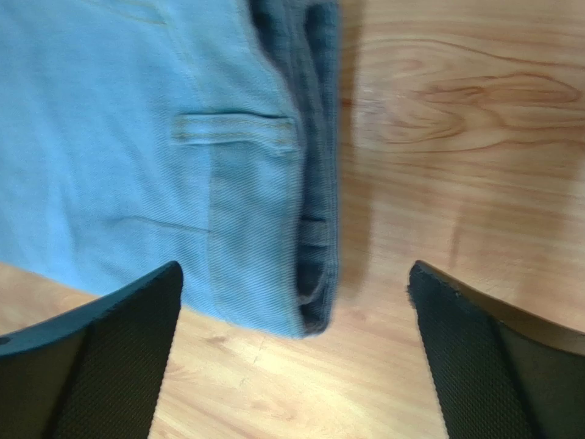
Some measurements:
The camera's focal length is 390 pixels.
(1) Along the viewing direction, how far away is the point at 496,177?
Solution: about 153 millimetres
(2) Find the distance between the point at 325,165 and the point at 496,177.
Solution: about 69 millimetres
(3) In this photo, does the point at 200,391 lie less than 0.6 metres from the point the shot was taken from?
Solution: yep
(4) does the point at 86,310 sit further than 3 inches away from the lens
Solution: yep
